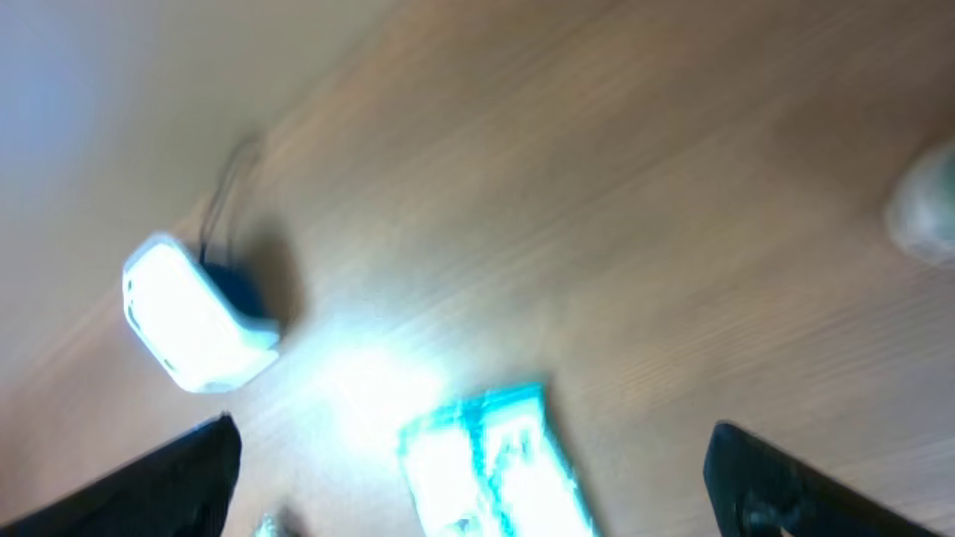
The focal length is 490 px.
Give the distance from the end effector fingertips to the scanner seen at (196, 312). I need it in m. 0.414
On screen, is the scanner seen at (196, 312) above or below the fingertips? above
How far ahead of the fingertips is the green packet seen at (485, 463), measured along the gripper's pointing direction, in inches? 8.6
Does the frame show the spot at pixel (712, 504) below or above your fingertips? below
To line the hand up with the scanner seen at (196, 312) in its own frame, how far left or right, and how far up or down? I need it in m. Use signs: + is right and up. -0.248, -0.143
